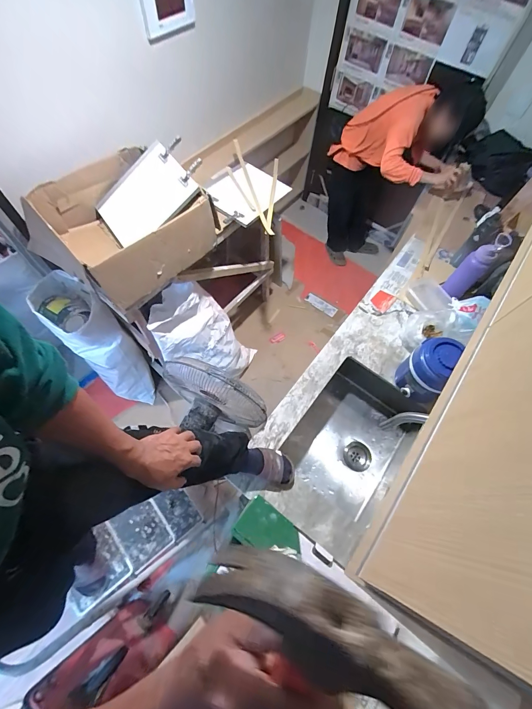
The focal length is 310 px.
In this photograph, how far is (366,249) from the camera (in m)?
2.478

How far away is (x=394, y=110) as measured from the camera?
130.7 centimetres

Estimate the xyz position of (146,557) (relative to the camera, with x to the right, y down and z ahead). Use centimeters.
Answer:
(-49.6, 84.4, 129.0)

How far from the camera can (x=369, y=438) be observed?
1331 mm

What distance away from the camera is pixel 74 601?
1.011 meters

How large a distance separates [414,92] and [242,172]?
823 mm

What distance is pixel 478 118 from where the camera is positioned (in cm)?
138.1

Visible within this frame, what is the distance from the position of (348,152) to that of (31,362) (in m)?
1.936

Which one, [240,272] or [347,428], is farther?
[240,272]

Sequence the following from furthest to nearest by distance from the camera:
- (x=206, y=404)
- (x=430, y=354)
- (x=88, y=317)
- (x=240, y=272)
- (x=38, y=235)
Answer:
1. (x=206, y=404)
2. (x=240, y=272)
3. (x=88, y=317)
4. (x=38, y=235)
5. (x=430, y=354)

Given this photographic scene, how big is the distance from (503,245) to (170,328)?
1.417 meters

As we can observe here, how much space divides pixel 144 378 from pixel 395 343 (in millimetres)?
1471

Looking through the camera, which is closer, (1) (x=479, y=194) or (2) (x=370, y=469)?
(2) (x=370, y=469)

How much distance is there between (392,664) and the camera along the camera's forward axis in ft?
0.399

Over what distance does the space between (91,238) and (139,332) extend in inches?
17.93

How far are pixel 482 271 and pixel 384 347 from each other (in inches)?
17.18

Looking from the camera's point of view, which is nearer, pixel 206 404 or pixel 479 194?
pixel 479 194

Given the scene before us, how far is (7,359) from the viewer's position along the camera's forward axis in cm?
29.3

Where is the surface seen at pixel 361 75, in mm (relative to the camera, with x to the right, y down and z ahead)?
(478, -1394, 1552)

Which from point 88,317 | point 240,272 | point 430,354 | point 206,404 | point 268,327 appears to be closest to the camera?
point 430,354

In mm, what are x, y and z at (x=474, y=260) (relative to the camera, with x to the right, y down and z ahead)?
(753, -340, 1123)

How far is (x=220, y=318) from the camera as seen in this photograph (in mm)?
1818

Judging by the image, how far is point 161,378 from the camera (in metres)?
1.947
